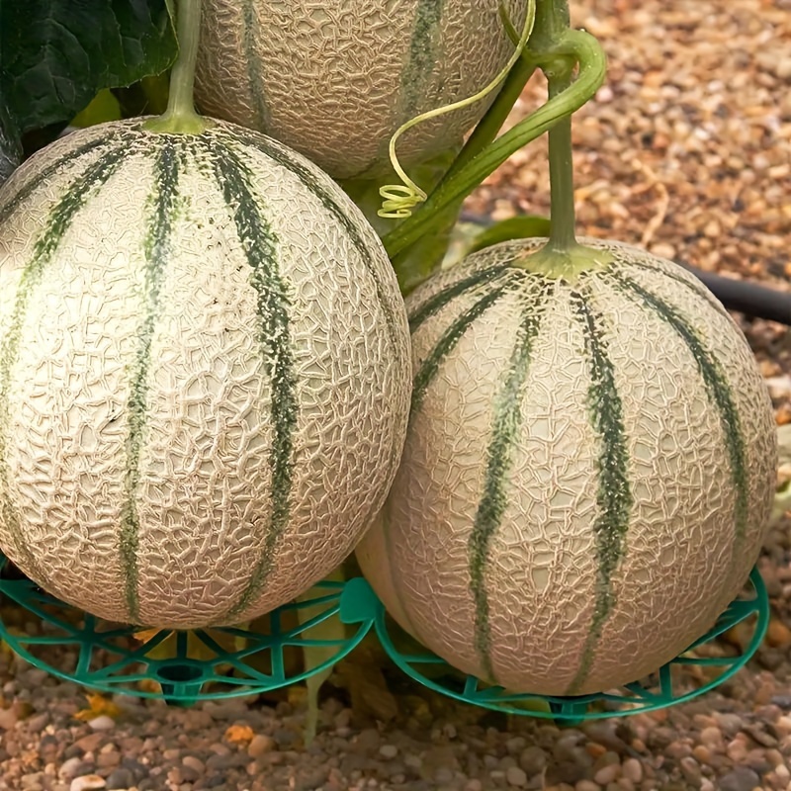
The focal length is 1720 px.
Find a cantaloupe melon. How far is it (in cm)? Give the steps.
Pixel: (571, 469)
Opposite edges: (519, 690), (626, 247)
Size in the image = sqrt((626 - 519)^2 + (690 - 247)^2) = 456 px
Physical size ≈ 15.5 cm
Distance = focal length * physical size / size in the image = 1720 * 15.5 / 456 = 58.5 cm
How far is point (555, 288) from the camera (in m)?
0.594
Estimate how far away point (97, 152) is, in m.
0.540
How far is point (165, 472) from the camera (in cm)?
50.8
